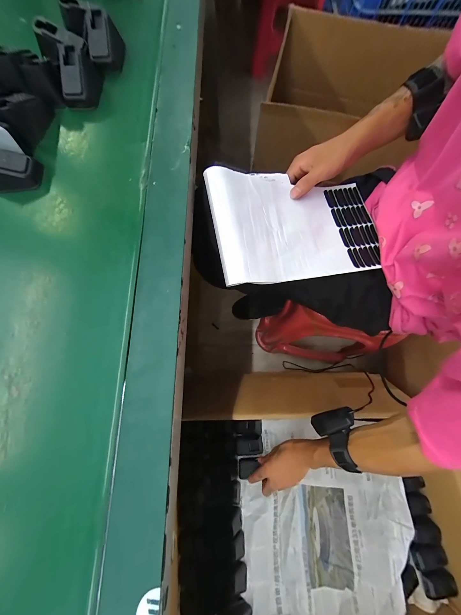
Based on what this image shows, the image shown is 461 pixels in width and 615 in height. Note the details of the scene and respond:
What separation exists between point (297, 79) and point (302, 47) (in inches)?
2.94

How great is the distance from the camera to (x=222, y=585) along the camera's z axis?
440mm

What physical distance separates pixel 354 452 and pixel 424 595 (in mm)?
460

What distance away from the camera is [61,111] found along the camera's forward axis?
1.107 ft

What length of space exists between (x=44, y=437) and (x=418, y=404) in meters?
1.300

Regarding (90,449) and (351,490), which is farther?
(90,449)

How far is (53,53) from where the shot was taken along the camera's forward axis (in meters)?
0.345

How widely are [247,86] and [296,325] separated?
1.231 m

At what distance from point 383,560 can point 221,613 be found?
33.5 cm

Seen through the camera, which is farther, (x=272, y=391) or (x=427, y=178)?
(x=272, y=391)

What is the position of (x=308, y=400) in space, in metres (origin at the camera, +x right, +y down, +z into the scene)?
(0.189, 0.225, 0.548)

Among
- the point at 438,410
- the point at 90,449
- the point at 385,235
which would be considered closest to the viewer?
the point at 438,410

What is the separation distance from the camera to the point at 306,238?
35.6 centimetres

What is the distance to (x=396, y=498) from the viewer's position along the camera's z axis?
0.496 metres

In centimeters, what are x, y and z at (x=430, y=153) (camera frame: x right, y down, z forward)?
(28.0, -21.6, 31.7)

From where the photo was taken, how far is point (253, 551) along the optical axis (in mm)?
477

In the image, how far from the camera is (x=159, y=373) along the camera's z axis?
25.3cm

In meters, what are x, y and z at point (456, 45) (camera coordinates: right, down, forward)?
(0.276, -0.321, 0.276)

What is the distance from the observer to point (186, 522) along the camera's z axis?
0.504 m

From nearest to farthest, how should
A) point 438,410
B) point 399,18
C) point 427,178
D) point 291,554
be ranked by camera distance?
point 438,410, point 427,178, point 291,554, point 399,18

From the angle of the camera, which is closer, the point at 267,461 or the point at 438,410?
the point at 438,410

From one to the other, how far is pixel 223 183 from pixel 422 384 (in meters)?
0.758

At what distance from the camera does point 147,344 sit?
9.83 inches
